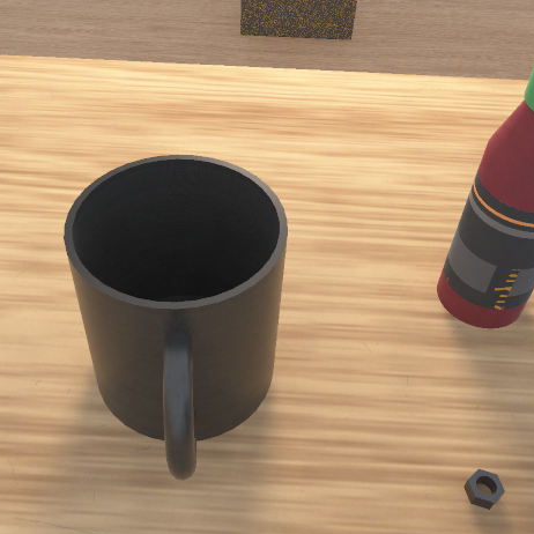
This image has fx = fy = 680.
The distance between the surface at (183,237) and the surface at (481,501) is 17 centimeters.
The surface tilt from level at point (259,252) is 90 deg.
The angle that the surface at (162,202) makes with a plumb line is 0 deg.
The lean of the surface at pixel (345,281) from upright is 90 deg.
